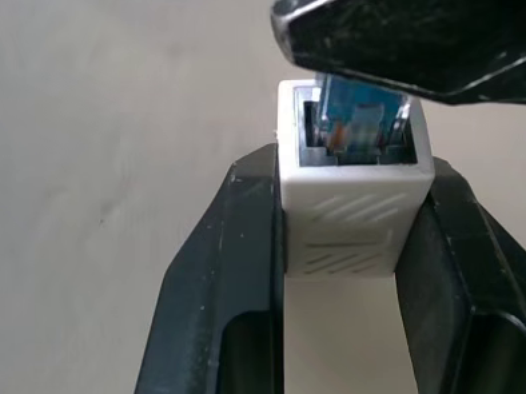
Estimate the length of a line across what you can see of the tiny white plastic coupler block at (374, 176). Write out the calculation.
Actual size ≈ 2.1 cm
Edge pixels: (281, 180), (433, 175)
Size in the image = √((433 − 281)² + (180 − 175)²) = 152 px
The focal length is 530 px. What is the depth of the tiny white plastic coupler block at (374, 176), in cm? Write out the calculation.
Distance = focal length × actual size ÷ size in the image = 530 × 2.1 ÷ 152 = 7.3 cm
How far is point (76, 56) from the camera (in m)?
0.103
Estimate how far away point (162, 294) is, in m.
0.063
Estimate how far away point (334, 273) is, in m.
0.089
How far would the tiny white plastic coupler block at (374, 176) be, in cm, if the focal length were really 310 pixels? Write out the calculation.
Distance = focal length × actual size ÷ size in the image = 310 × 2.1 ÷ 152 = 4.3 cm
